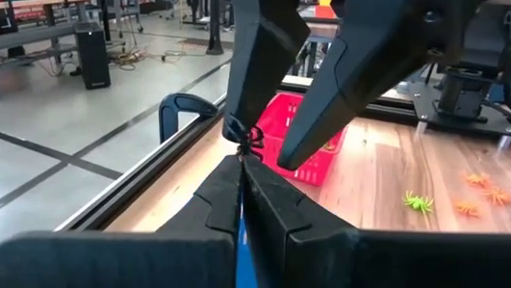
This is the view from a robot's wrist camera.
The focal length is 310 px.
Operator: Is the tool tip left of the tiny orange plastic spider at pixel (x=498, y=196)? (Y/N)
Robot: Y.
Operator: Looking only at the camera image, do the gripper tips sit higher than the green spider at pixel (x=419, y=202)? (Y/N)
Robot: Y.
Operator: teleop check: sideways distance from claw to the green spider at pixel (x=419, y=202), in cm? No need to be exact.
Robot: Right 22 cm.
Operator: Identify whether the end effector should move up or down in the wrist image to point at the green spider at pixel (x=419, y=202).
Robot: Down.
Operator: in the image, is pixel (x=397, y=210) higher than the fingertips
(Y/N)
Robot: N.
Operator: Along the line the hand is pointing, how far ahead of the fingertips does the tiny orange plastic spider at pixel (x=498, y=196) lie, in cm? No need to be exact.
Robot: 21 cm.
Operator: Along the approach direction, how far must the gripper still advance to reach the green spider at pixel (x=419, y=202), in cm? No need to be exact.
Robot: 19 cm.
